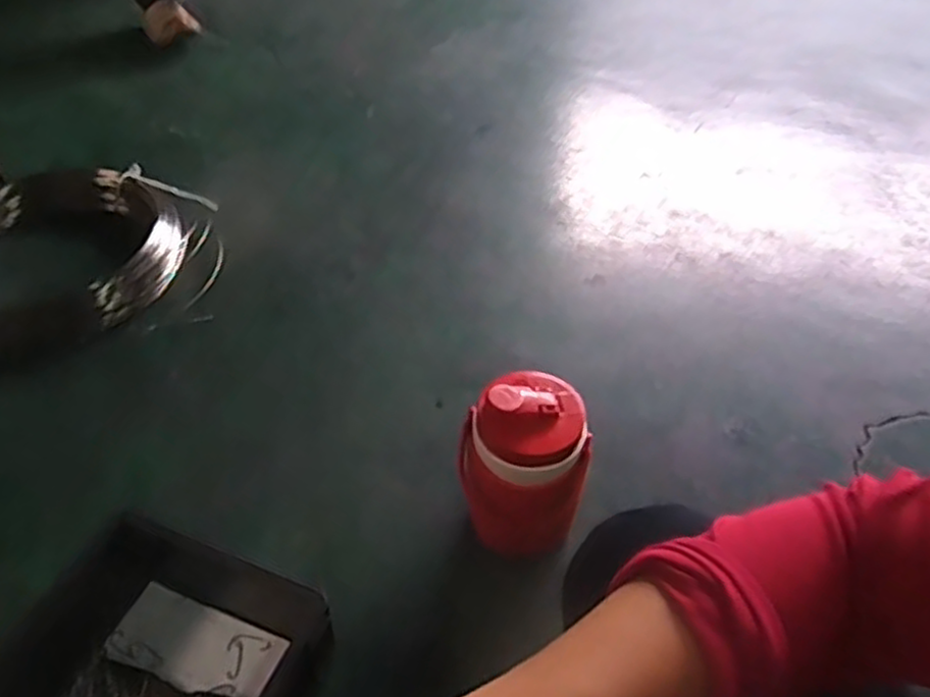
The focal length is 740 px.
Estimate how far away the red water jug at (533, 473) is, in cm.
80.2
